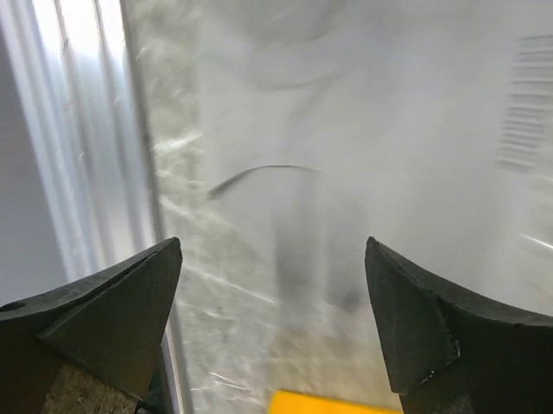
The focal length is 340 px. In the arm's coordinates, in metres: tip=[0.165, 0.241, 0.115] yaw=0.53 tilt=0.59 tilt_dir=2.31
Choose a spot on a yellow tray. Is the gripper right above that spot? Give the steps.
Yellow tray: at (287, 398)
Where the gripper would land: (296, 189)
Offset right in the image: about -0.006 m
Offset up in the image: about -0.188 m
Image right, in the arm's axes = (cos(yaw), sin(yaw)) = (cos(0.53), sin(0.53)) = (0.863, 0.506)
Image up, in the arm's axes = (-sin(yaw), cos(yaw)) = (-0.506, 0.863)
Move = offset right * image right + offset up * image up = -0.006 * (0.863, 0.506) + (-0.188) * (-0.506, 0.863) = (0.090, -0.165) m
Goal = tip + move = (0.165, 0.241) + (0.090, -0.165) = (0.255, 0.076) m
Distance to move = sqrt(0.090^2 + (-0.165)^2) = 0.188 m
Lined up (within 0.02 m)? 0.188 >= 0.02, so no
